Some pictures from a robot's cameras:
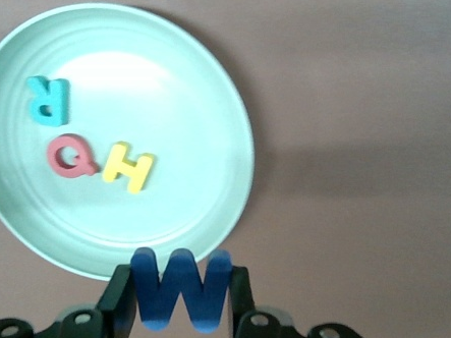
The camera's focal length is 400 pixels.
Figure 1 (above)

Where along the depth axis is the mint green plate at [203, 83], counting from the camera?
10.1 inches
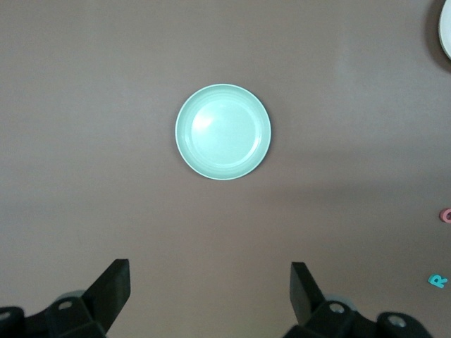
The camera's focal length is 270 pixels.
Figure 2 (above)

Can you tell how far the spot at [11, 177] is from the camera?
24.4 inches
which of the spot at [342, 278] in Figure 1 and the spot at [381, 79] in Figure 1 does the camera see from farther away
the spot at [342, 278] in Figure 1
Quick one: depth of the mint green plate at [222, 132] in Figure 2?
23.2 inches
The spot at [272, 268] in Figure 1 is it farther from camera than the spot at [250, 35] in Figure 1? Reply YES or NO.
YES
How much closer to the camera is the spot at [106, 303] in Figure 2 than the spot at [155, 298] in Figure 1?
0.9 inches
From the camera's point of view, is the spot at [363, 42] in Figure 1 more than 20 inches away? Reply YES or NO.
NO
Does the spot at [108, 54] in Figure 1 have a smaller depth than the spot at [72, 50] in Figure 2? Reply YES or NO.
YES
